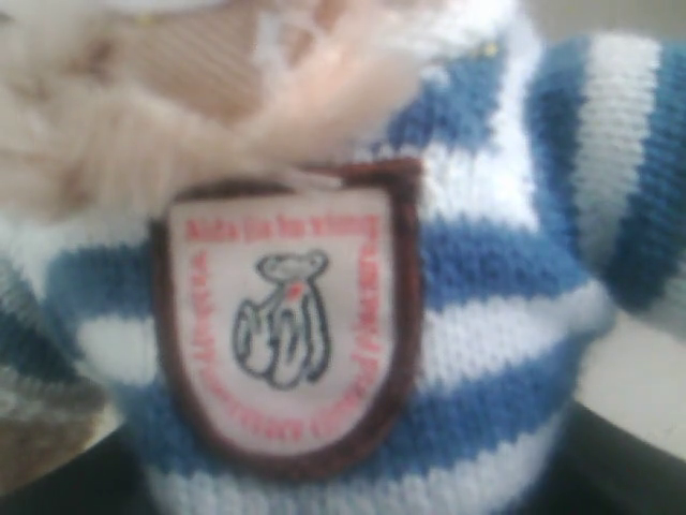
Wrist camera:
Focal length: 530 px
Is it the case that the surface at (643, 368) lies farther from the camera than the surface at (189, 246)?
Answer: yes
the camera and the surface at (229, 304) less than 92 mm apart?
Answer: yes
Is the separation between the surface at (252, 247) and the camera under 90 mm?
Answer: yes
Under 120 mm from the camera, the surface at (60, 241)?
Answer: yes
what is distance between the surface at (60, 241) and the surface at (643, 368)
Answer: About 198 mm.
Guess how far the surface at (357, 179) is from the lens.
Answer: Maybe 66 mm.
